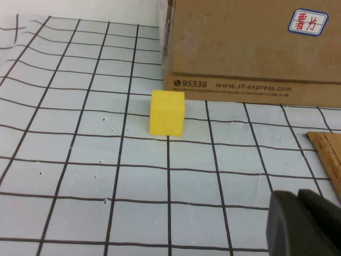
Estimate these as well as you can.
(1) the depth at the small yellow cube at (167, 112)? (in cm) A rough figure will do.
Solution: 33 cm
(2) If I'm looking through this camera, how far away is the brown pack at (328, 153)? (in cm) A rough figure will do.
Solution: 34 cm
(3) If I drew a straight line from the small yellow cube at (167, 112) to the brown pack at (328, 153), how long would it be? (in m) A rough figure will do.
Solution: 0.17 m
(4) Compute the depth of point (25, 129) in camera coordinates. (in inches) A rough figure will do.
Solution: 13 in
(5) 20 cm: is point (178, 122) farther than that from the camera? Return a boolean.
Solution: true
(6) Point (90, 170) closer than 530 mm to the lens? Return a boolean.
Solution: true
